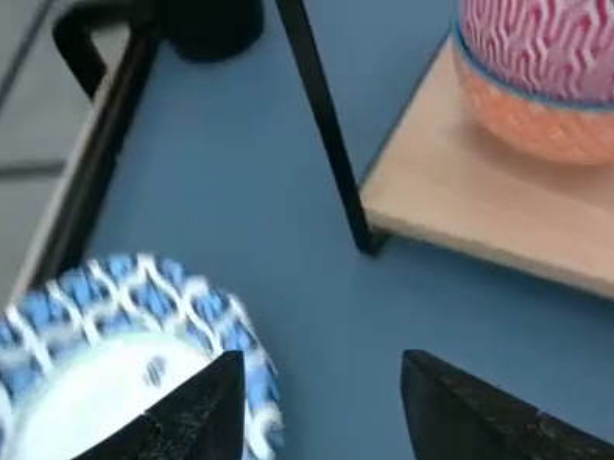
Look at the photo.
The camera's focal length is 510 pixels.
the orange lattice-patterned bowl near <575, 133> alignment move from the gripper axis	right 10.5 cm, then up 4.5 cm
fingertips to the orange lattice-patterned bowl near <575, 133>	15.6 cm
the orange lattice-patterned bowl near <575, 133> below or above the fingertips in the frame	above
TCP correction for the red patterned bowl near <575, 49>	right 8.8 cm, then up 7.2 cm
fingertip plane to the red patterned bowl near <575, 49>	8.5 cm
